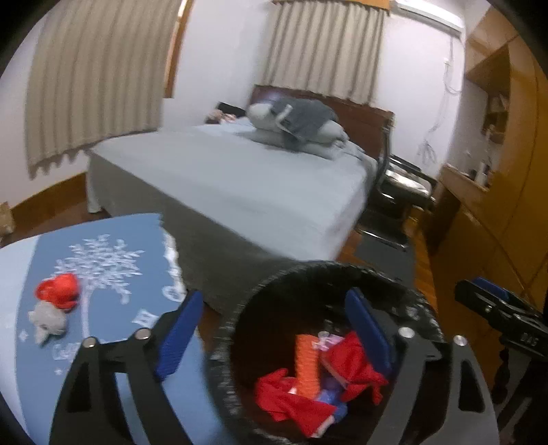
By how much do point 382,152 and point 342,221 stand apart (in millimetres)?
1232

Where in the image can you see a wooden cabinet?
(497,223)

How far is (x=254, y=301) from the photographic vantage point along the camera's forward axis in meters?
0.277

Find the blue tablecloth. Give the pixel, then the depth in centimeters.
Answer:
(113, 308), 21.1 centimeters

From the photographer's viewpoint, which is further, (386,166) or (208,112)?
(208,112)

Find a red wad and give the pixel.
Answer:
(58,289)

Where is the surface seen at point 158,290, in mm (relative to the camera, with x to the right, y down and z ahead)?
(-167, 82, 263)

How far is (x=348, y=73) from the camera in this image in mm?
1703

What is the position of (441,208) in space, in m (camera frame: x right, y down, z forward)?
(1.580, -0.231, 1.502)

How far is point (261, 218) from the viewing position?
1.861ft

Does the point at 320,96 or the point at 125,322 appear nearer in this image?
the point at 125,322

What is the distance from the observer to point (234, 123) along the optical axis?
216.1 centimetres

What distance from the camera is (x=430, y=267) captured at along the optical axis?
1.322m

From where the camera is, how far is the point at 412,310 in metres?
0.272

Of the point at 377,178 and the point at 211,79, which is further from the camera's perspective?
the point at 211,79

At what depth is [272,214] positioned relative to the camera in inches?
22.75

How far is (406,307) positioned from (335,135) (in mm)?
1324

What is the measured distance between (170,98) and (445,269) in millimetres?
3109

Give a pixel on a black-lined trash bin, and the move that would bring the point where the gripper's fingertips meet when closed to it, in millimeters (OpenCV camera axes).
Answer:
[329, 270], offset (96, 30, 219)

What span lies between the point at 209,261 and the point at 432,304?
1301 mm

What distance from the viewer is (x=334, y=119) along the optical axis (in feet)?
4.529

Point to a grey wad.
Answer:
(48, 322)
